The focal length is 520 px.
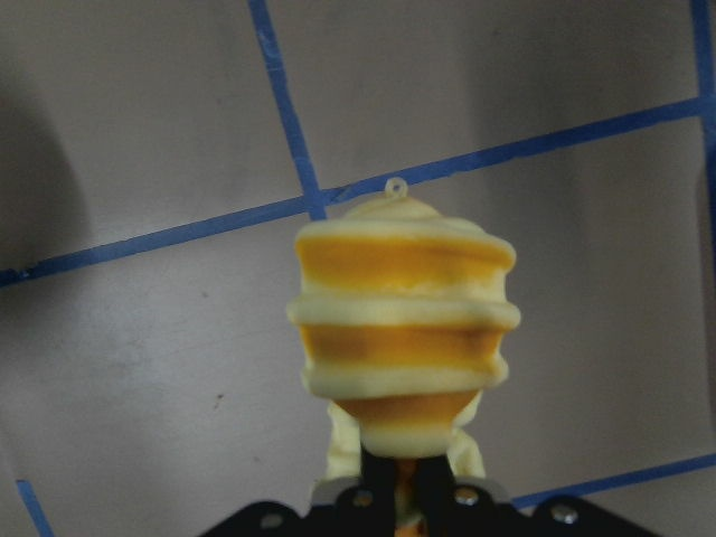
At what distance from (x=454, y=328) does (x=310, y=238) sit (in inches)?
1.61

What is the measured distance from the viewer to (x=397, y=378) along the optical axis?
0.122 metres

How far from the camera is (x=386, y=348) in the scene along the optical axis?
12.1cm

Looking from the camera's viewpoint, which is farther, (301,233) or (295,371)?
(295,371)

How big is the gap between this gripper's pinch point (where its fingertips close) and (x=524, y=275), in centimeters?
19.4

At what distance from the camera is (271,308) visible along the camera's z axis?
1.071 feet

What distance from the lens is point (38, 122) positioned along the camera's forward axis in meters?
0.298

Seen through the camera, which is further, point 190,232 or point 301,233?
point 190,232

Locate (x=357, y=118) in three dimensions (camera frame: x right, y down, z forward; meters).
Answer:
(-0.002, -0.087, 0.300)

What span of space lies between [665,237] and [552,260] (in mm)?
70

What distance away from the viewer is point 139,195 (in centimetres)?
30.8

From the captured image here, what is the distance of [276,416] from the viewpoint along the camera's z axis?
34.3 centimetres

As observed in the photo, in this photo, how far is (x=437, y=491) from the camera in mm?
118

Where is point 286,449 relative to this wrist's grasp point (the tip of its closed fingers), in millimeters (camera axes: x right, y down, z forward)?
(-61, 63, 189)

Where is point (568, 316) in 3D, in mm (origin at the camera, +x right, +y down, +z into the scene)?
(132, 30, 330)

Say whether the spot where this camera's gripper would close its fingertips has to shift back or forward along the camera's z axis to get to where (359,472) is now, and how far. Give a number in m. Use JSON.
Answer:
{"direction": "back", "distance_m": 0.026}

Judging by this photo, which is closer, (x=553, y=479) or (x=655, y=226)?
(x=655, y=226)

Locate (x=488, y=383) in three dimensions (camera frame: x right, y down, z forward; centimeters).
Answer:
(3.2, 2.9, 13.1)

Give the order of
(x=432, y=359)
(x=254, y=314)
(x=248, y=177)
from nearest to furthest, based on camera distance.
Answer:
(x=432, y=359) < (x=248, y=177) < (x=254, y=314)

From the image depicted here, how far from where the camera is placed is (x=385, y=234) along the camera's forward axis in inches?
4.77

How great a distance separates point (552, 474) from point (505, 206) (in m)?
0.191

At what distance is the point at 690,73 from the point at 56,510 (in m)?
0.492

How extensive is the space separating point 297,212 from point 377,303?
20.2cm

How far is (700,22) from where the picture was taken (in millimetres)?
291

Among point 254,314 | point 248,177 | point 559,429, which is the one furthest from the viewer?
point 559,429

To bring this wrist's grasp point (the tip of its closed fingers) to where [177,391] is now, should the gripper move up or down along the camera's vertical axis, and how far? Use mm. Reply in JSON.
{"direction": "down", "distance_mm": 22}

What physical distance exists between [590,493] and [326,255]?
33.4 centimetres
